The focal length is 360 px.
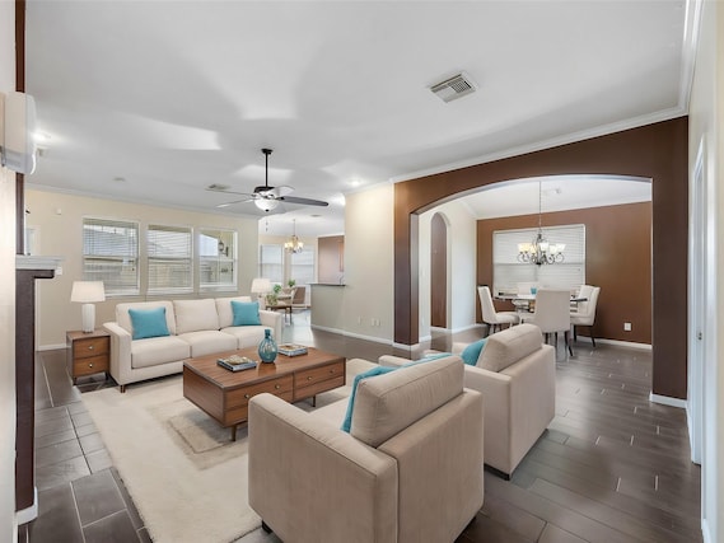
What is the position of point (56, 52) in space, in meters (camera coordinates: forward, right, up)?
(2.34, -2.08, 1.49)

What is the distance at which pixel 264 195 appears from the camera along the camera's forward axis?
4107 mm

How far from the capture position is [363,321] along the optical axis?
641cm

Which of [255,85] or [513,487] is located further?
[255,85]

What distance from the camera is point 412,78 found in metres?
2.79

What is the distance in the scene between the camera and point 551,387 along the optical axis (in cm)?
286

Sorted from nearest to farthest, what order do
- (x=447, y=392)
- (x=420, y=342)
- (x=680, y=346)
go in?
(x=447, y=392) → (x=680, y=346) → (x=420, y=342)

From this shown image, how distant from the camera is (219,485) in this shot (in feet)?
6.91

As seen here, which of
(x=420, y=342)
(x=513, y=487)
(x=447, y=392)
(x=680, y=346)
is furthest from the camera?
(x=420, y=342)

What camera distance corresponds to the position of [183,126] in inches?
140

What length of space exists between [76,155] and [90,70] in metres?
2.35

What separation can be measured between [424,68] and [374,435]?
2.53 meters

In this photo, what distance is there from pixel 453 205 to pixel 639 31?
199 inches

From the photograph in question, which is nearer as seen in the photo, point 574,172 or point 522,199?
point 574,172

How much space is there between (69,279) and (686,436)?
807 cm

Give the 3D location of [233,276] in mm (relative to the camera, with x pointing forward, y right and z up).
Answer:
(8166, -2999, -118)

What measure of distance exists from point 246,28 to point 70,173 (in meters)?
4.48

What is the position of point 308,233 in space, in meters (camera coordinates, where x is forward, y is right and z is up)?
(12.45, -1.90, 1.34)

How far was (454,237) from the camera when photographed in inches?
296

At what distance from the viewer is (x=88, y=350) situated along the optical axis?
3.66 m

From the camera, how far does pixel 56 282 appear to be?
567 cm

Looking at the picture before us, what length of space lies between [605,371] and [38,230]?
8.46m
